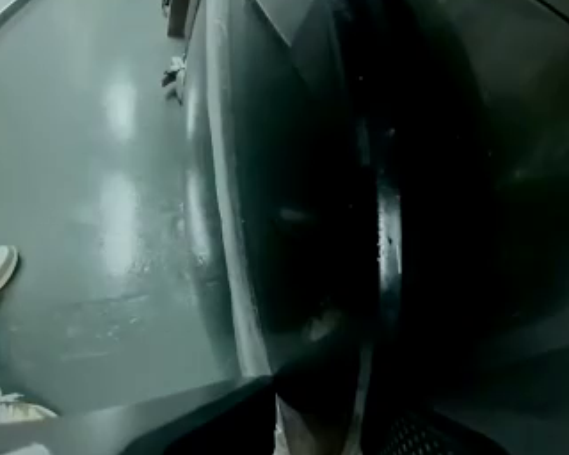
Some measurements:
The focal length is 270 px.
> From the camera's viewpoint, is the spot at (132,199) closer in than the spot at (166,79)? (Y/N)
Y
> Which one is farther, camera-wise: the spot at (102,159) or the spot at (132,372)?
the spot at (102,159)
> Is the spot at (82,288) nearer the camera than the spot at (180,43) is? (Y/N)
Y
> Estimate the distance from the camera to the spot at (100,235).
68.8 centimeters
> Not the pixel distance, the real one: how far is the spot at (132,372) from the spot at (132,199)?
48.3 centimeters
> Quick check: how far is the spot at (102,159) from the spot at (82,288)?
44.7 centimeters
